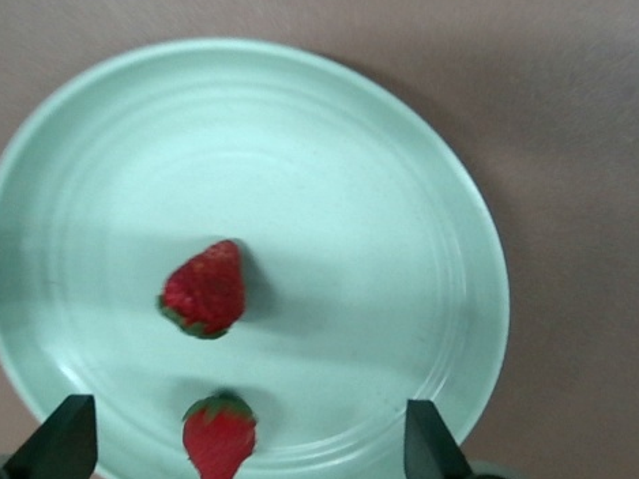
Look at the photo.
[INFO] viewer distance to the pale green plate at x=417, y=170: 0.180 meters.
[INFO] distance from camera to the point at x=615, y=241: 0.198 meters.
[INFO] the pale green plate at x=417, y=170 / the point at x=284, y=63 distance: 0.057 meters.
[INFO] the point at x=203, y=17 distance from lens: 0.183 meters.
